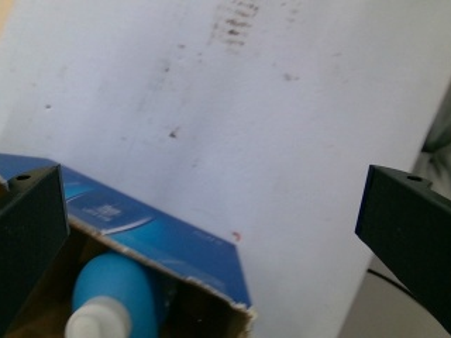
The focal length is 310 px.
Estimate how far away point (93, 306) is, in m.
0.16
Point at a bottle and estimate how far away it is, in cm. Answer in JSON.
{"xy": [119, 304], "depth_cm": 16.9}
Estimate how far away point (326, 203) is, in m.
0.34
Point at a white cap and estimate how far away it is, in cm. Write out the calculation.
Position in the image: (100, 320)
Edge pixels: (71, 316), (128, 316)
Size in pixels = 128 - 71 = 57 px
Actual size ~ 3.0 cm
Depth = focal length * actual size / size in pixels = 310 * 3.0 / 57 = 16.3 cm
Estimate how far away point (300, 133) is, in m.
0.34
